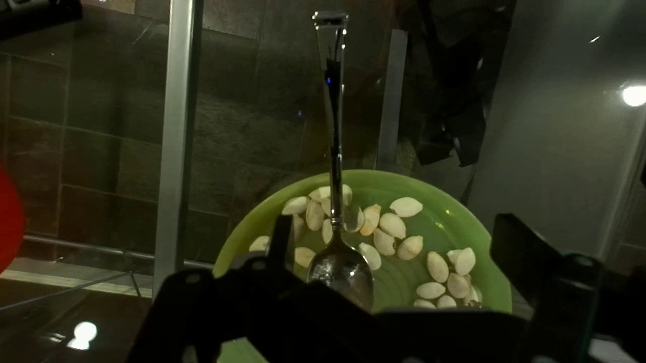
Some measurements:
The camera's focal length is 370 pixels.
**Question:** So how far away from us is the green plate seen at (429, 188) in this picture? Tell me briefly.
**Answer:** That's 0.211 metres.

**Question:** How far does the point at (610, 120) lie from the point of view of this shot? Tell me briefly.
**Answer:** Depth: 0.226 metres.

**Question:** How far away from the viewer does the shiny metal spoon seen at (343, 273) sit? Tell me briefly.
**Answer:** Approximately 0.212 metres.

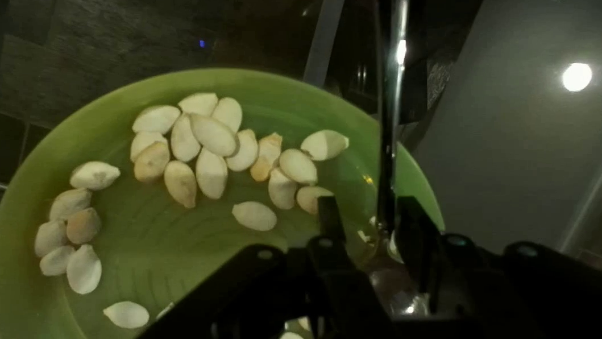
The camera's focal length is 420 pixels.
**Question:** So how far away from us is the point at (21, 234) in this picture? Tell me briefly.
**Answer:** That's 0.159 metres.

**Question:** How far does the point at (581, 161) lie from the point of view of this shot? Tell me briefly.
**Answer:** Depth: 0.200 metres.

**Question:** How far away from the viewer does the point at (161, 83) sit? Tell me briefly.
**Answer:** Approximately 0.151 metres.

